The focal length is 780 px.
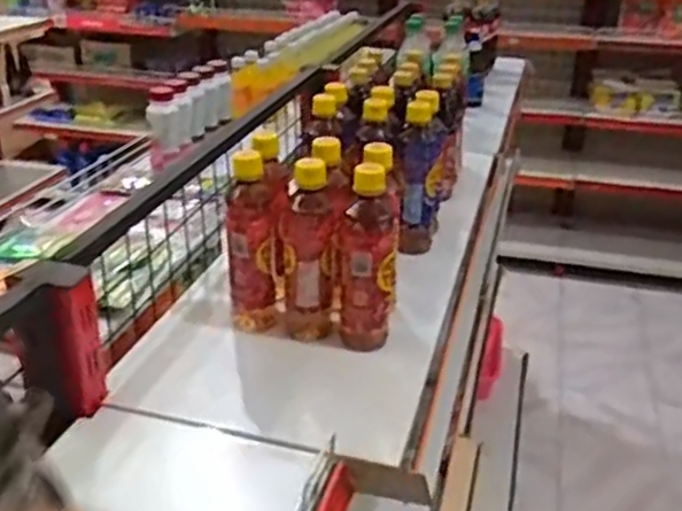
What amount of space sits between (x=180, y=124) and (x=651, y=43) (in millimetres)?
1821

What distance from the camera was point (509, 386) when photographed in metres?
2.202

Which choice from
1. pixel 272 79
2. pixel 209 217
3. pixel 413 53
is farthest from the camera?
pixel 272 79

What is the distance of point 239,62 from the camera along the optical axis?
152.7 centimetres

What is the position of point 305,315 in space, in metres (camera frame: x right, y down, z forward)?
(-0.038, 0.064, 0.845)

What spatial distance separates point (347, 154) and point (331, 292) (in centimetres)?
24.9

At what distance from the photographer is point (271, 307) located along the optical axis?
0.865 metres

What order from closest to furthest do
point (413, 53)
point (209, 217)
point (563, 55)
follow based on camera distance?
point (209, 217) < point (413, 53) < point (563, 55)

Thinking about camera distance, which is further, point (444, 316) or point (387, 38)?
point (387, 38)

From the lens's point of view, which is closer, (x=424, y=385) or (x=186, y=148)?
(x=424, y=385)

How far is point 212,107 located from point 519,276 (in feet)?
5.793

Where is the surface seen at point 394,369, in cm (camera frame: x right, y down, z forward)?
(5.7, 12.2, 84.8)

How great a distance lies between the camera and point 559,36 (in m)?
2.482

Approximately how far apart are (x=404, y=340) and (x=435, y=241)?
0.710ft

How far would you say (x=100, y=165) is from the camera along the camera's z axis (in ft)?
4.281

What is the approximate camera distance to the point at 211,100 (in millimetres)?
1355

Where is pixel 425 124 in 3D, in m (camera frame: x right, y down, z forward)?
(0.102, -0.159, 0.955)

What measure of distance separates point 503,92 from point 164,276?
1335 mm

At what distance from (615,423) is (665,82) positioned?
3.722ft

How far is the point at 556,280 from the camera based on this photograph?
2.825 metres

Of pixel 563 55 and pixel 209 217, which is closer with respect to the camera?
pixel 209 217

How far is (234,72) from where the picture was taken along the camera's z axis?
1.544 m

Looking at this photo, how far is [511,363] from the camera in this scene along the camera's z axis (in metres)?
2.257
